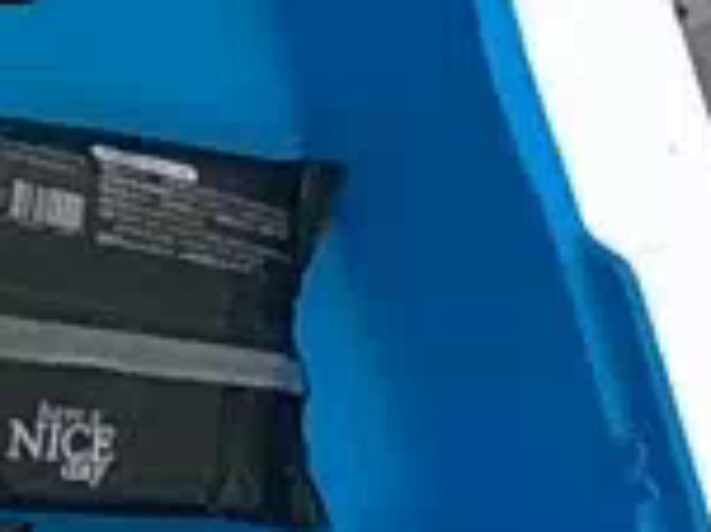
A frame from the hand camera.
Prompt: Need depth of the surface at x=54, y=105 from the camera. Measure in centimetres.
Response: 24.0 centimetres

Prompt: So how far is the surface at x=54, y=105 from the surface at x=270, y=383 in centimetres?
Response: 8.2 centimetres

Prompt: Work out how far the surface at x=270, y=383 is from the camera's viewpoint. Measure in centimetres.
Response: 23.0 centimetres

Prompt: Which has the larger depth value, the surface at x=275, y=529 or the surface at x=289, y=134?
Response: the surface at x=289, y=134

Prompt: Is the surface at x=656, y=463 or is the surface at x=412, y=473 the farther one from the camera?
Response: the surface at x=412, y=473

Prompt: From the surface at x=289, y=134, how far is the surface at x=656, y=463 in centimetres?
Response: 12.8 centimetres

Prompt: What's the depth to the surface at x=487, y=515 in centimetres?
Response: 25.7 centimetres

